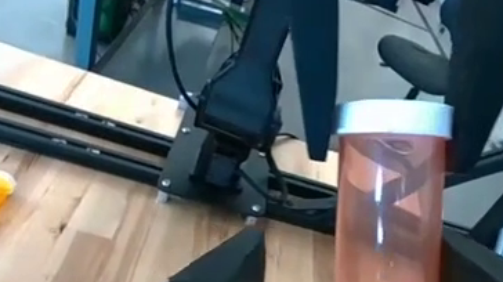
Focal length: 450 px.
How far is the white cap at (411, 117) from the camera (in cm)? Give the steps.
True span ≈ 2.6 cm
Edge pixels: (338, 116), (451, 119)
Span in pixels = √((451 - 338)² + (119 - 116)²) = 113 px
Depth = focal length · true span / span in pixels = 450 · 2.6 / 113 = 10.4 cm
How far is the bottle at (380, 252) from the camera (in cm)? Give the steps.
True span ≈ 2.3 cm
Edge pixels: (336, 252), (438, 254)
Span in pixels = √((438 - 336)² + (254 - 252)²) = 102 px
Depth = focal length · true span / span in pixels = 450 · 2.3 / 102 = 10.1 cm
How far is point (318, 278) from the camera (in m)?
0.513
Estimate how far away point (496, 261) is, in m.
0.086
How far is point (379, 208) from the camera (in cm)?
9.8
